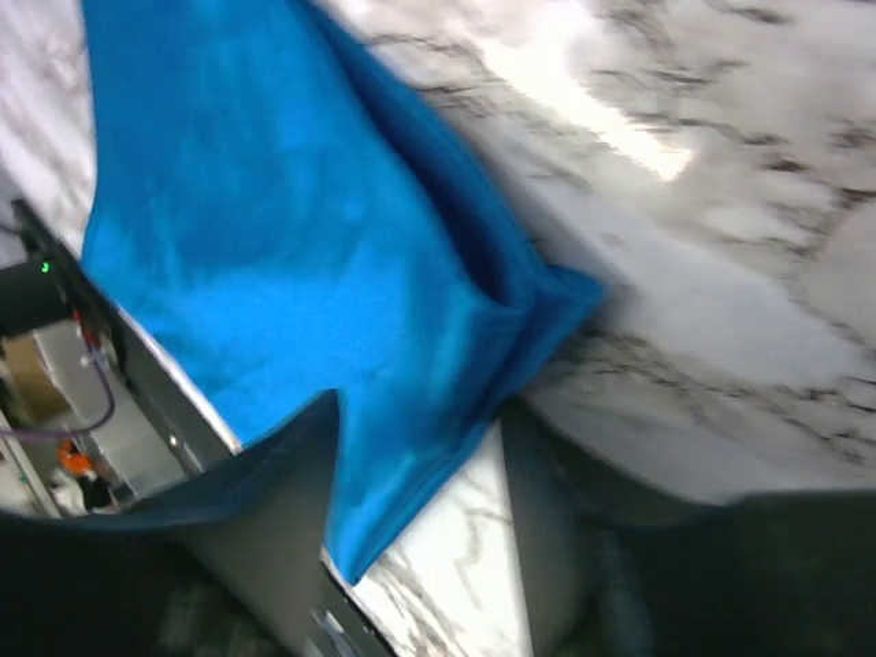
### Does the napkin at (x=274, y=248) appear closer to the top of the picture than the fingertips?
Yes.

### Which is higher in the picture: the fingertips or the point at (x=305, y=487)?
The fingertips are higher in the picture.

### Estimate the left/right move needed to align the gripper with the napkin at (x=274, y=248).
Estimate: 5.3 centimetres to the left.

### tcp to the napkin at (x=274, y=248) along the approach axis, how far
Roughly 6.6 centimetres ahead of the tips.

